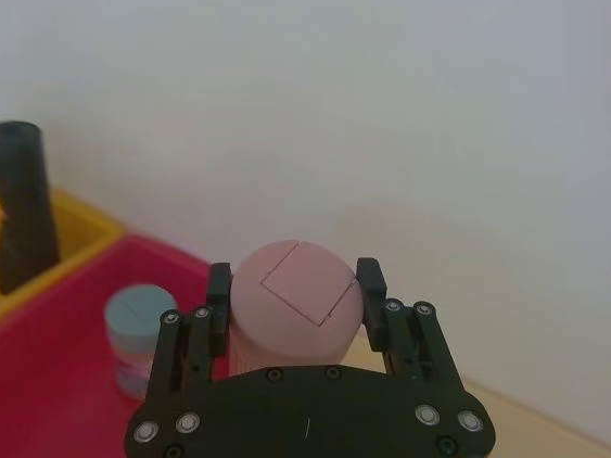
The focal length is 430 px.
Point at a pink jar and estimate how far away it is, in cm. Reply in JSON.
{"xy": [292, 312], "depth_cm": 15.5}
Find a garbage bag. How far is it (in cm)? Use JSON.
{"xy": [21, 214], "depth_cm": 35.7}
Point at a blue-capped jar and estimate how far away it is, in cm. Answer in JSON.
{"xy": [140, 333], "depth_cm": 29.1}
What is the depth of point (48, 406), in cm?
31.5
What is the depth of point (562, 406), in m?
0.29
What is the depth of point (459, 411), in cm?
10.4
